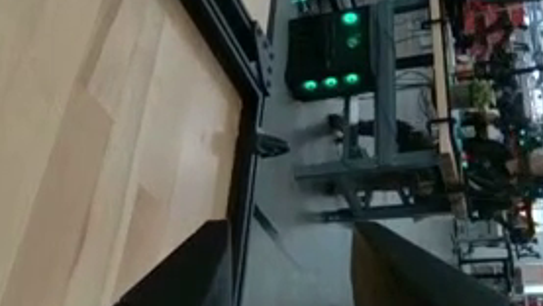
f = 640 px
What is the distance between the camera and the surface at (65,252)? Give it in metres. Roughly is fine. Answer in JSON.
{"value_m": 0.4}
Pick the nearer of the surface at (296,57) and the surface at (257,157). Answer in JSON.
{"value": "surface at (257,157)"}
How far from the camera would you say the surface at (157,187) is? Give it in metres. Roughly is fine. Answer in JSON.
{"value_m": 0.5}
